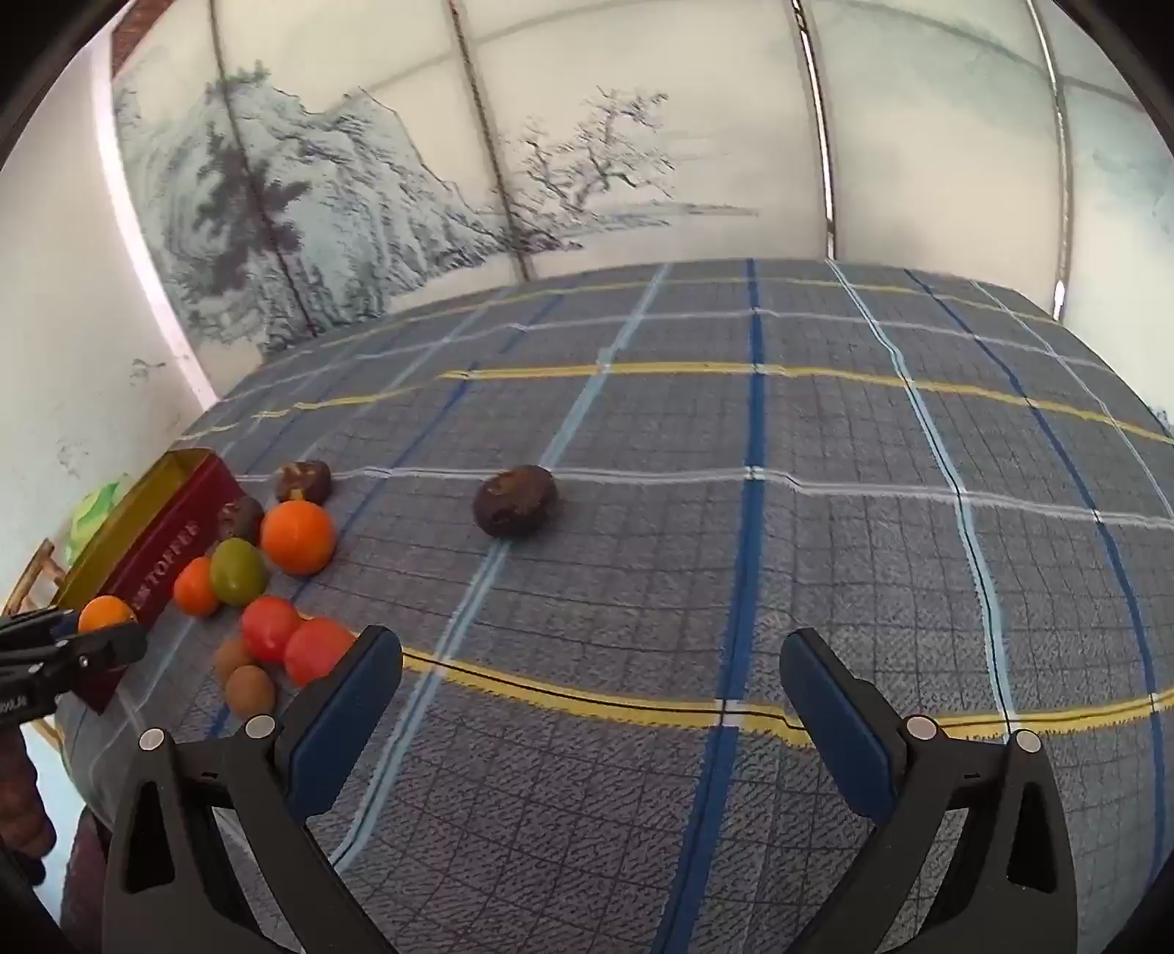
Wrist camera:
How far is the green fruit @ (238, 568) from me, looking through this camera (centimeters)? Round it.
19 centimeters
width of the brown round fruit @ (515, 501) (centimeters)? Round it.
4 centimeters
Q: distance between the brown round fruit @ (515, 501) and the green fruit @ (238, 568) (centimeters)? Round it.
16 centimeters
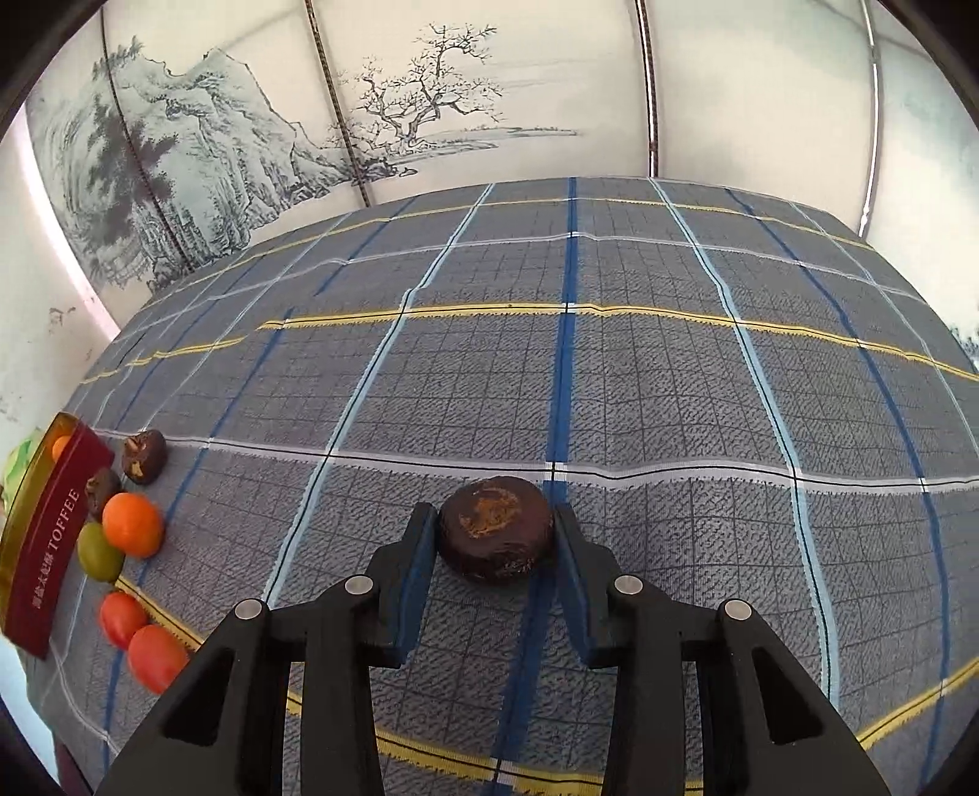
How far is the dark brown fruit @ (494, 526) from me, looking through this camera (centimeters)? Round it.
11 centimeters
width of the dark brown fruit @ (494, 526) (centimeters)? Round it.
3 centimeters
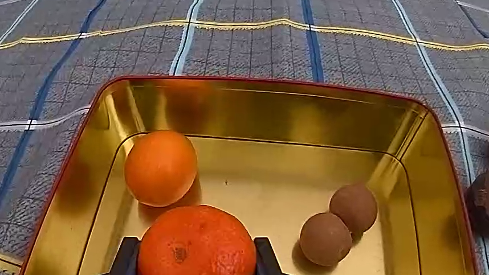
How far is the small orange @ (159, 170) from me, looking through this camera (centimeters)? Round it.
16 centimeters
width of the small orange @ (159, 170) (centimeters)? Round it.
4 centimeters
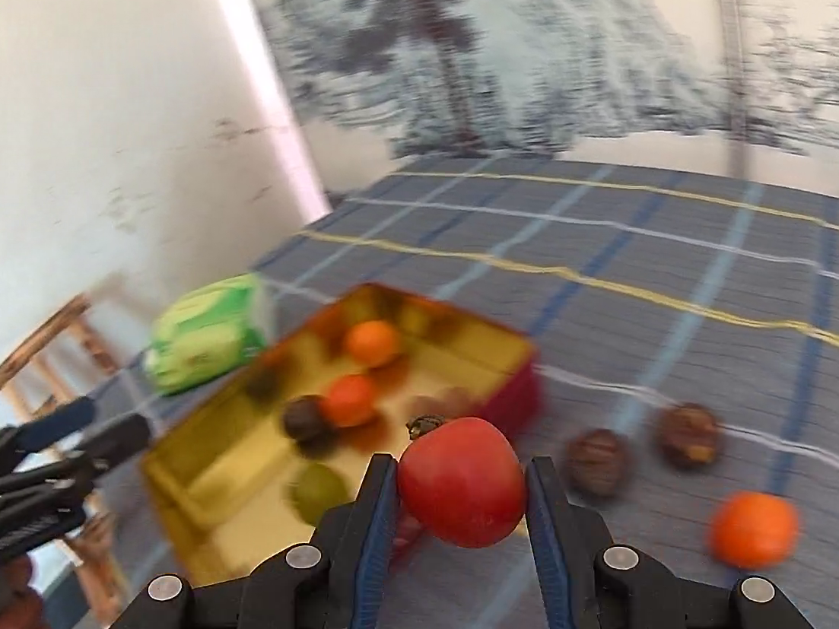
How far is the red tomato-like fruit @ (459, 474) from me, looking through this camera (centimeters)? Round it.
11 centimeters
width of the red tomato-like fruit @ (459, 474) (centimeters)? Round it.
3 centimeters
